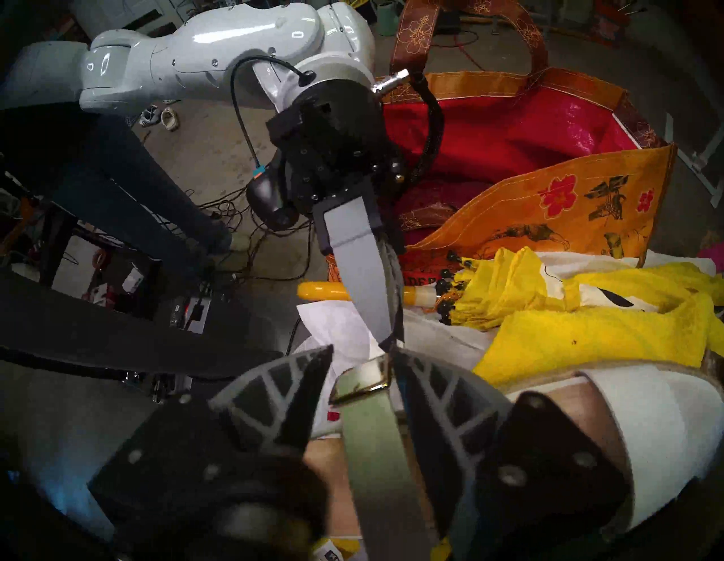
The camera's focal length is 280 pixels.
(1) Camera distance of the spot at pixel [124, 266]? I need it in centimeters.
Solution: Around 120.5 centimeters.
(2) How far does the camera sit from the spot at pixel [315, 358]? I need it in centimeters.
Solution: Roughly 10.8 centimeters.
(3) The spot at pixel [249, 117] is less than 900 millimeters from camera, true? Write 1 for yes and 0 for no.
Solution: 0
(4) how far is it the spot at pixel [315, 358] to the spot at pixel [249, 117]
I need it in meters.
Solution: Approximately 2.047 meters.
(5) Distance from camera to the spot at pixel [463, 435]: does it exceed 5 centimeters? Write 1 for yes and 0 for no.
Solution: 1
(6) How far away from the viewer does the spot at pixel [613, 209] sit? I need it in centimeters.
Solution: Maybe 21.7 centimeters.
